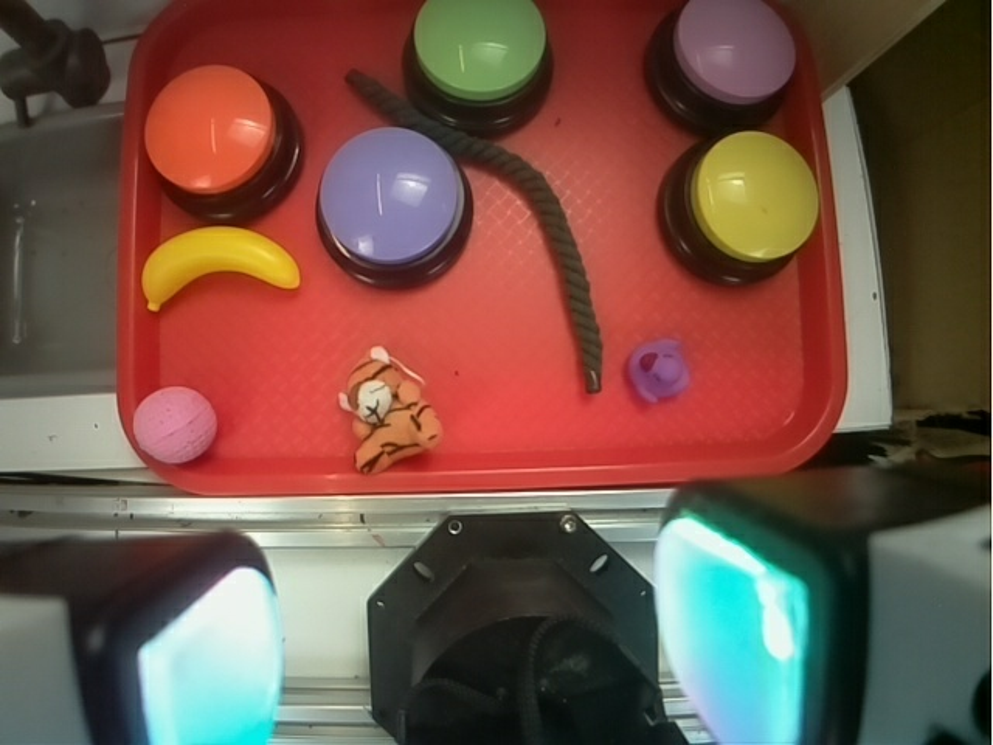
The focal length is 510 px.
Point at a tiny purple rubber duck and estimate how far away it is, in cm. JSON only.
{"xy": [660, 371], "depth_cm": 28.2}
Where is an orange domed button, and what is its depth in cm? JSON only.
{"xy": [217, 132], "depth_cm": 26.7}
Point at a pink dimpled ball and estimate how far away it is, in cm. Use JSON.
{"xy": [174, 424], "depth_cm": 27.2}
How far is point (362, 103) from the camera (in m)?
0.30
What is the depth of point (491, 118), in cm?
29.2
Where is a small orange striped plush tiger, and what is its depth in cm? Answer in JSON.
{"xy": [388, 413], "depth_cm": 27.1}
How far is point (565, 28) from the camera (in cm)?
30.8
